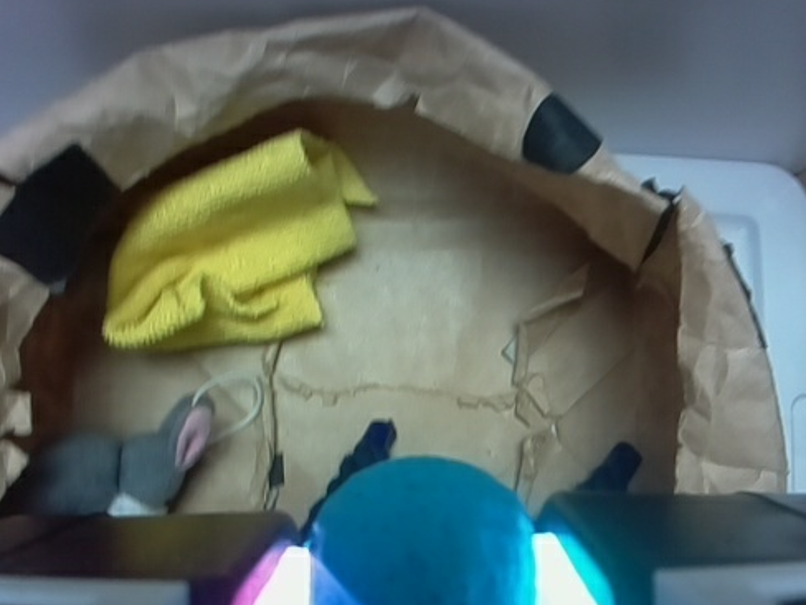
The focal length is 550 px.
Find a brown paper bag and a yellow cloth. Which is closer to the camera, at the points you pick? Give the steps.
Brown paper bag: at (539, 313), depth ≈ 23.6 cm
Yellow cloth: at (215, 263), depth ≈ 21.2 cm
Comparison: 21.2 < 23.6
Answer: yellow cloth
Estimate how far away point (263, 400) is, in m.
0.234
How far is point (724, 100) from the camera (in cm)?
19.4
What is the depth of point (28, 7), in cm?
15.3
